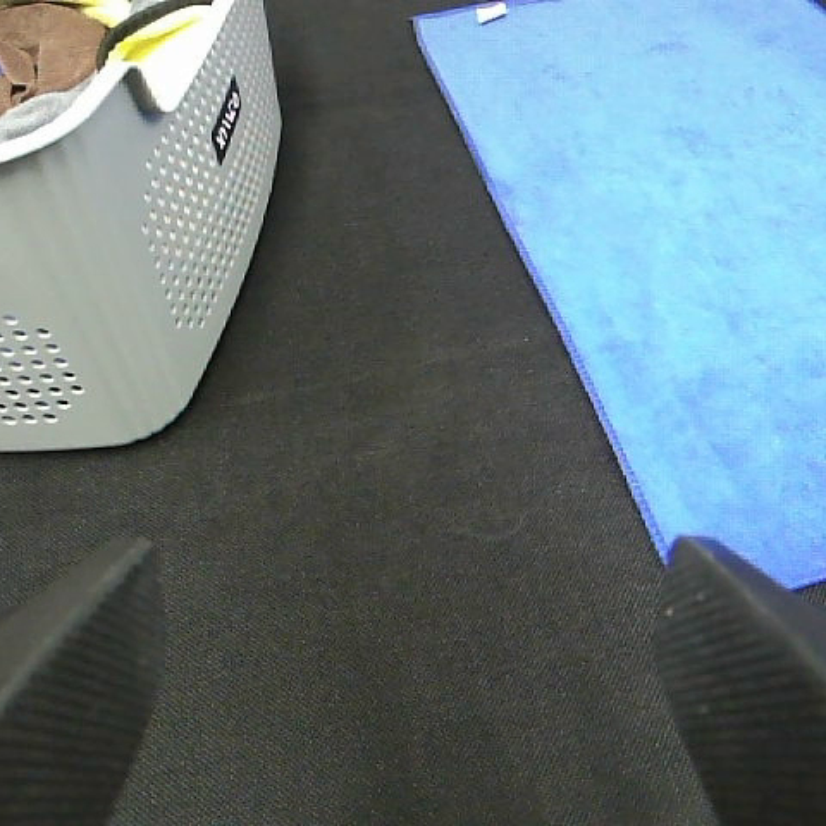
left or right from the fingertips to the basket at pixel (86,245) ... left
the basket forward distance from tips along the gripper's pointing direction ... 9.8 inches
